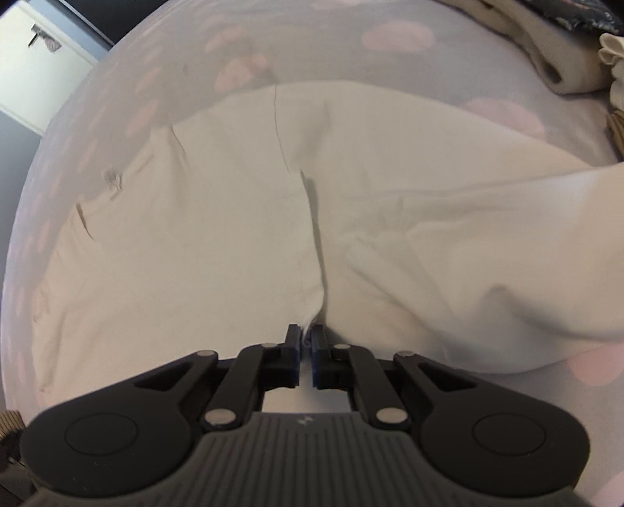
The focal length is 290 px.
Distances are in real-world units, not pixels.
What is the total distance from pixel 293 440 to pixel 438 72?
265 millimetres

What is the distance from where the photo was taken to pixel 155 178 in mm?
268

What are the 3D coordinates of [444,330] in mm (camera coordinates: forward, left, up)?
(133, -66, -32)

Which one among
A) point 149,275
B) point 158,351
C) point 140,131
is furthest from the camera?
point 140,131

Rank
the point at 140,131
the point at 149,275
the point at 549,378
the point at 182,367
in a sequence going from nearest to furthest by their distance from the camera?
the point at 182,367 < the point at 549,378 < the point at 149,275 < the point at 140,131

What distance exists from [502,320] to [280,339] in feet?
0.415

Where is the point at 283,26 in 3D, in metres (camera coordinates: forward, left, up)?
(0.293, 0.035, 0.315)

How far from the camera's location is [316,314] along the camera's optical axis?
16.5cm

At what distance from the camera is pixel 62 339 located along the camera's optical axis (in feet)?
0.882

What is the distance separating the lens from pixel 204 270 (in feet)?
0.683

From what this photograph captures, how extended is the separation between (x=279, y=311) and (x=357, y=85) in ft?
0.610

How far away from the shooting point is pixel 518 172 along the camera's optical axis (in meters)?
0.150

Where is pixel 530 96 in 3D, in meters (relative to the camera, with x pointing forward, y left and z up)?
(0.156, -0.176, 0.135)

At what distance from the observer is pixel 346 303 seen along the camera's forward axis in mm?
165

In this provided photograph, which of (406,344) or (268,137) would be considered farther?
(268,137)

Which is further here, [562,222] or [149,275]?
[149,275]

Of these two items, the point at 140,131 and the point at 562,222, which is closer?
the point at 562,222

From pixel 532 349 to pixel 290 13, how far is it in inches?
18.23

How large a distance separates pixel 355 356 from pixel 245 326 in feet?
0.346

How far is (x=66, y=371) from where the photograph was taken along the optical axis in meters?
0.252

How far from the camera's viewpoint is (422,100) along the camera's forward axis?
0.188 m

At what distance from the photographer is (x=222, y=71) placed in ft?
0.990

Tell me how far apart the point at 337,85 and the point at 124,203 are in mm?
255
